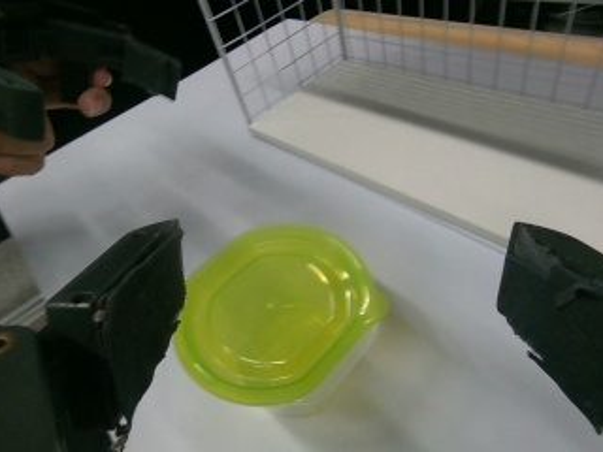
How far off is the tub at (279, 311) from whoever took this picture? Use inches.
8.2
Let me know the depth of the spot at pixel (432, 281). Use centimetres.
26.6
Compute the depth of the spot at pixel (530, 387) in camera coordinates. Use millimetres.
210
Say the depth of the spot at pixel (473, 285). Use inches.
10.1
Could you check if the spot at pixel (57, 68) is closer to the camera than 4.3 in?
no
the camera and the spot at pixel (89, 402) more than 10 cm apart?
no
